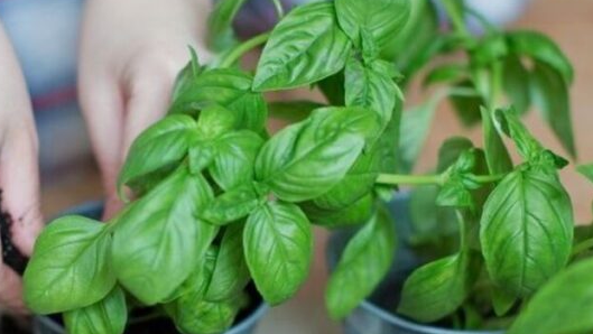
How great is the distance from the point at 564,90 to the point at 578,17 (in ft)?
2.15

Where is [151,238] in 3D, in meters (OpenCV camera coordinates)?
(-0.08, 0.04, 0.76)

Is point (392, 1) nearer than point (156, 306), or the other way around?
point (392, 1)

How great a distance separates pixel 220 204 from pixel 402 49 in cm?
30

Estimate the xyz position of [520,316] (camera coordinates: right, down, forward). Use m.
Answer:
(0.11, 0.08, 0.71)

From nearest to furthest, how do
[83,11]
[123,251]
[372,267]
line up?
1. [123,251]
2. [372,267]
3. [83,11]

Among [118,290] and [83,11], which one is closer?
[118,290]

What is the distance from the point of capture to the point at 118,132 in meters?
0.99

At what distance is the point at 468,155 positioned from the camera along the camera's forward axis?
2.85ft

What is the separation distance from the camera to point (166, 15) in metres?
1.01

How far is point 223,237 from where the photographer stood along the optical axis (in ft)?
2.74

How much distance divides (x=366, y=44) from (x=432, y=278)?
17 centimetres

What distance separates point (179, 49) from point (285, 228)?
0.74ft

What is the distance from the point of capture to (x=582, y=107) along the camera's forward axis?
4.96ft

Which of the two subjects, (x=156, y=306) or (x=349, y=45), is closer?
(x=349, y=45)

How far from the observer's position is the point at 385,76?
2.73ft

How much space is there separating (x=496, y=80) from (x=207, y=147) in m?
0.33

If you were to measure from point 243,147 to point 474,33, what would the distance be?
2.61 feet

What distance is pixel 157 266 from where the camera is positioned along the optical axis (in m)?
0.76

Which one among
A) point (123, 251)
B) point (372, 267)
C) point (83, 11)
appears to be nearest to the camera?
point (123, 251)

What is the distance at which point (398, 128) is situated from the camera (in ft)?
2.99

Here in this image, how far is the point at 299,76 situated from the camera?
81cm

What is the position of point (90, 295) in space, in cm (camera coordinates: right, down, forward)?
(-12, 8, 82)
